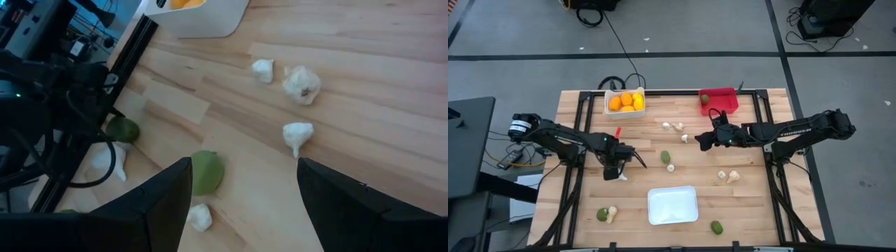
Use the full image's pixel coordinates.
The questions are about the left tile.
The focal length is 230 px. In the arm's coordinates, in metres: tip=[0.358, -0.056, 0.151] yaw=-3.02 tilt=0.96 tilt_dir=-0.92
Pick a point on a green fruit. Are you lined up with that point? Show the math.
Green fruit: at (206, 172)
Spot straight below the gripper: (330, 199)
Gap right in the image ≈ -0.133 m
Gap up in the image ≈ 0.039 m
Image right, in the arm's axes = (cos(yaw), sin(yaw)) = (cos(-3.02), sin(-3.02)) = (-0.993, -0.121)
Image up, in the arm's axes = (-sin(yaw), cos(yaw)) = (0.121, -0.993)
Move = gap right * image right + gap up * image up = -0.133 * (-0.993, -0.121) + 0.039 * (0.121, -0.993) = (0.137, -0.023) m
Target = tip + move = (0.358, -0.056) + (0.137, -0.023) = (0.495, -0.079) m
Length of the move = sqrt(0.137^2 + (-0.023)^2) = 0.139 m
Lined up (within 0.02 m)? 0.139 >= 0.02, so no
